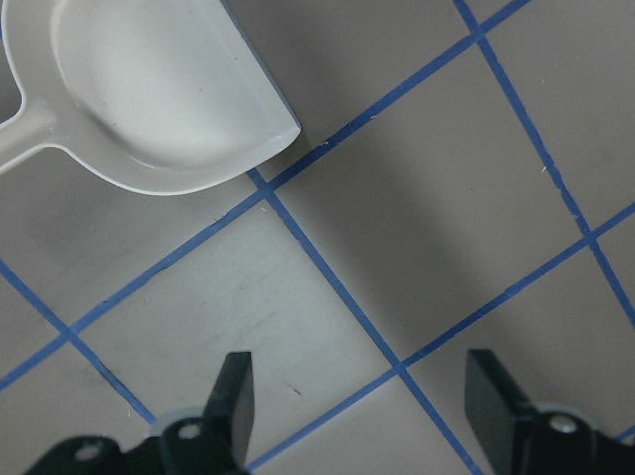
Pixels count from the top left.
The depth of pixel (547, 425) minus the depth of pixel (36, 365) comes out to -0.44 metres.
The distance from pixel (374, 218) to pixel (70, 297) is 0.32 metres.
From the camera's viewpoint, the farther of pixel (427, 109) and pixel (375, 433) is pixel (375, 433).
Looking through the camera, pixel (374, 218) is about 0.50 metres away.
